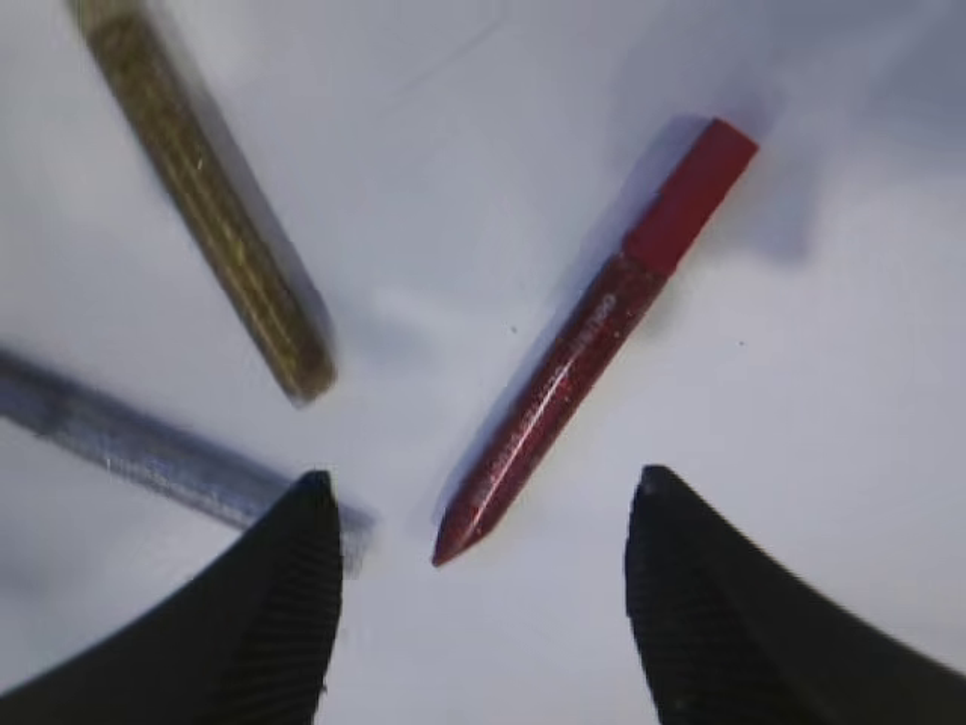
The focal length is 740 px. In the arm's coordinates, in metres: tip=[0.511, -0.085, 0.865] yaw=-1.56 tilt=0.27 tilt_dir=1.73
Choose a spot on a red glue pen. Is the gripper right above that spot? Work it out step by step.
Red glue pen: at (631, 278)
Spot straight below the gripper: (548, 312)
Offset right in the image ≈ 0.019 m
Offset up in the image ≈ 0.015 m
Image right, in the arm's axes = (cos(yaw), sin(yaw)) = (cos(-1.56), sin(-1.56)) = (0.011, -1.000)
Image up, in the arm's axes = (-sin(yaw), cos(yaw)) = (1.000, 0.011)
Move = offset right · image right + offset up · image up = 0.019 · (0.011, -1.000) + 0.015 · (1.000, 0.011) = (0.015, -0.019) m
Target = tip + move = (0.511, -0.085) + (0.015, -0.019) = (0.526, -0.104) m
Distance to move = √(0.015² + (-0.019)²) = 0.024 m
Lined up (within 0.02 m)? 0.024 ≥ 0.02, so no
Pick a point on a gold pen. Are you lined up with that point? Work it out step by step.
Gold pen: at (126, 46)
Spot straight below the gripper: (548, 312)
Offset right in the image ≈ -0.100 m
Offset up in the image ≈ 0.059 m
Image right, in the arm's axes = (cos(yaw), sin(yaw)) = (cos(-1.56), sin(-1.56)) = (0.011, -1.000)
Image up, in the arm's axes = (-sin(yaw), cos(yaw)) = (1.000, 0.011)
Move = offset right · image right + offset up · image up = -0.100 · (0.011, -1.000) + 0.059 · (1.000, 0.011) = (0.058, 0.101) m
Target = tip + move = (0.511, -0.085) + (0.058, 0.101) = (0.569, 0.016) m
Distance to move = √(0.058² + 0.101²) = 0.116 m
Lined up (within 0.02 m)? 0.116 ≥ 0.02, so no
